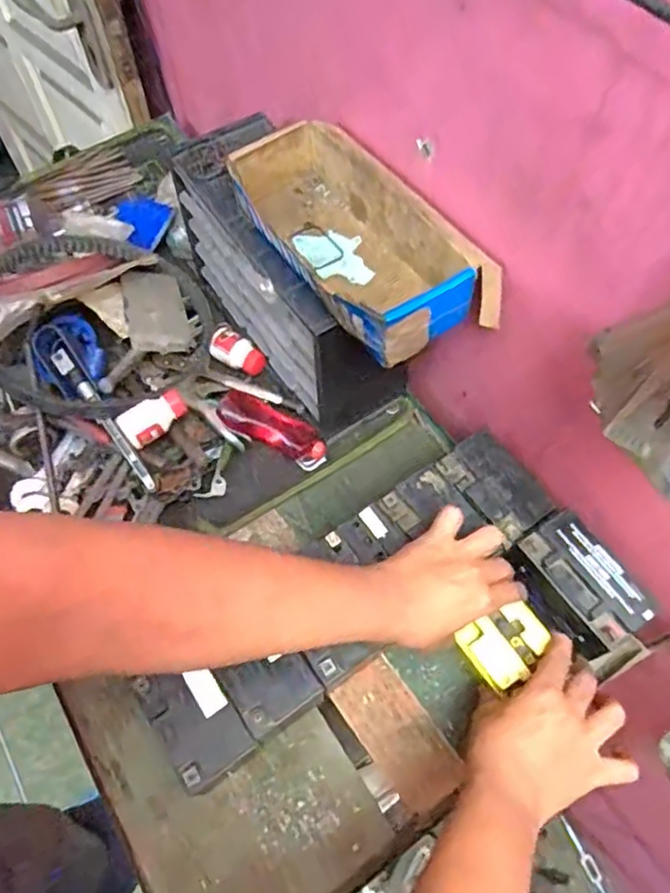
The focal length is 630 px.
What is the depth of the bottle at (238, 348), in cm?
78.7
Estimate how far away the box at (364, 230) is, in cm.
58.1
